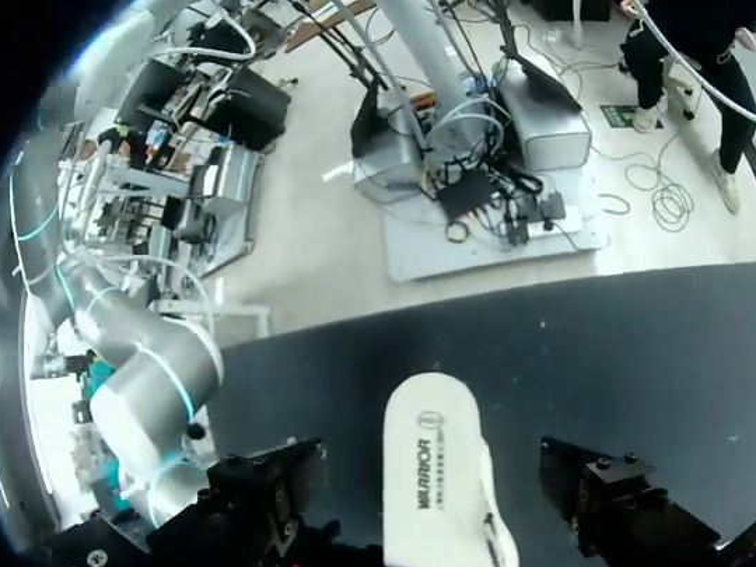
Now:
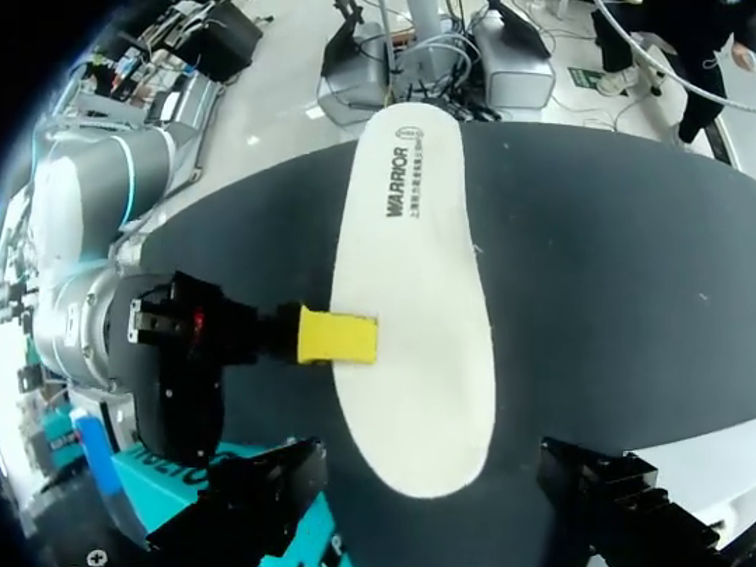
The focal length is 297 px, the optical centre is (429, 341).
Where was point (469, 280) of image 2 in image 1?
[480, 552]
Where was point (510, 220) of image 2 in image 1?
[545, 409]
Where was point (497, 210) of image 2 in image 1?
[533, 400]
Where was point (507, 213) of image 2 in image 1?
[542, 402]
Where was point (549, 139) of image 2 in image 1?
[590, 305]
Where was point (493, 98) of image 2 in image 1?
[532, 163]
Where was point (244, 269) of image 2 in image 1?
[306, 424]
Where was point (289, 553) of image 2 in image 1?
out of view
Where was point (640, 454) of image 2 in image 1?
out of view
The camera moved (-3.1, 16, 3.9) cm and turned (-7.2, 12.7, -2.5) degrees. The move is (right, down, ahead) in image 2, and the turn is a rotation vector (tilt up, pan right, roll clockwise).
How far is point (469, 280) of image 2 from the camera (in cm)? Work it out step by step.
Match in image 1: (480, 552)
Lens distortion: too large to triangulate
Depth ~ 15.1 cm
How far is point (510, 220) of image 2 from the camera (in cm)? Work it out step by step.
Match in image 1: (545, 409)
Lens distortion: too large to triangulate
Depth ~ 27.6 cm
